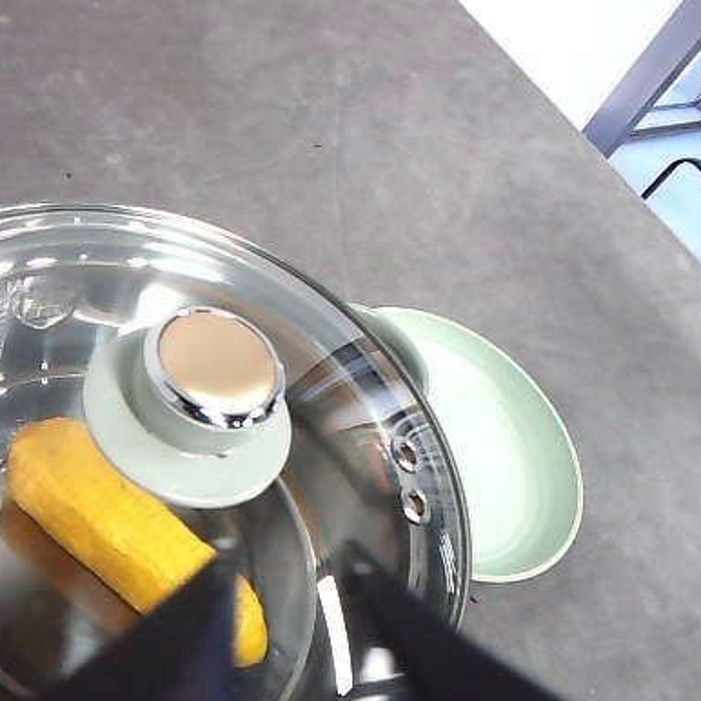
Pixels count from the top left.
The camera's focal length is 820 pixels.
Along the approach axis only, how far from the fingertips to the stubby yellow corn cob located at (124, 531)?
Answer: ~7.1 inches
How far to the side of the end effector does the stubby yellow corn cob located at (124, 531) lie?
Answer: 2.7 inches left
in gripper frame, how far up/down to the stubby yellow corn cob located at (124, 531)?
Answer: 3.7 inches down
